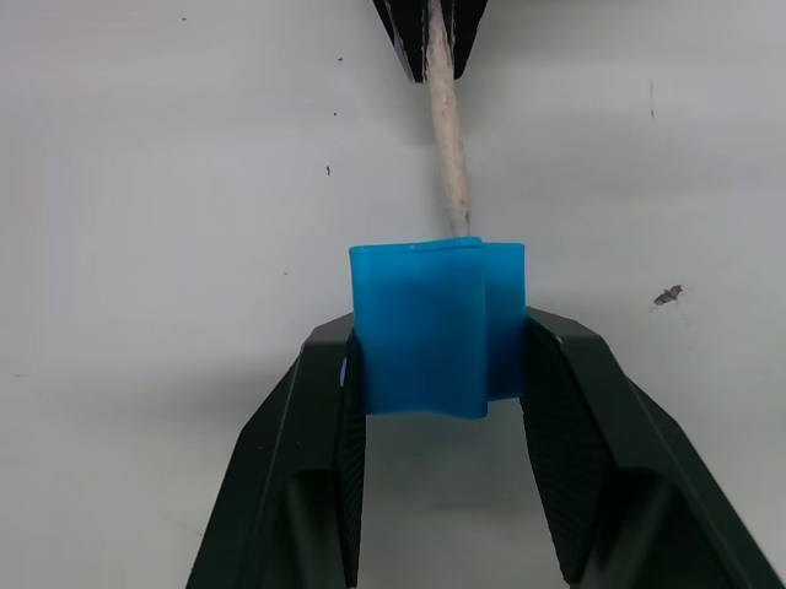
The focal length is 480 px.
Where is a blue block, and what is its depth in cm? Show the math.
Position in the image: (437, 303)
Edges: (437, 241), (437, 411)
Apparent size = 411 - 241 = 170 px
Real size: about 2.9 cm
Distance from the camera = focal length * real size / apparent size = 480 * 2.9 / 170 = 8.2 cm
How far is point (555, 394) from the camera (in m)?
0.07
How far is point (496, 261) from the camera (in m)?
0.09
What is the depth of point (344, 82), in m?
0.12
